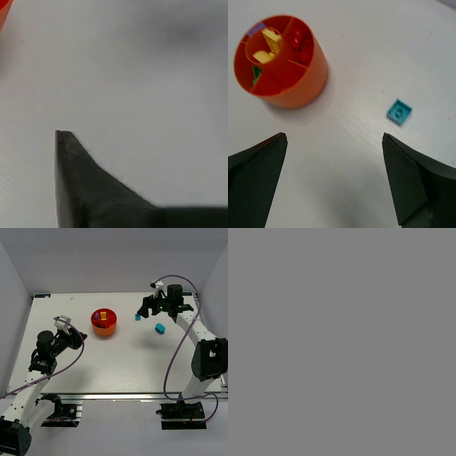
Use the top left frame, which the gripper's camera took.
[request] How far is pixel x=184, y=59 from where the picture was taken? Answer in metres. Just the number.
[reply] 0.526
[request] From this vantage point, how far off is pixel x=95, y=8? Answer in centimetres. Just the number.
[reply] 50.2
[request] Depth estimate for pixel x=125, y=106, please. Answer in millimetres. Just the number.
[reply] 459
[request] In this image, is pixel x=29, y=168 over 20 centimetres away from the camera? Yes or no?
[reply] Yes
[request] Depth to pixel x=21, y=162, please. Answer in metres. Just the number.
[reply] 0.383
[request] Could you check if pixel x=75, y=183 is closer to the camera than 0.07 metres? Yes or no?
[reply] No
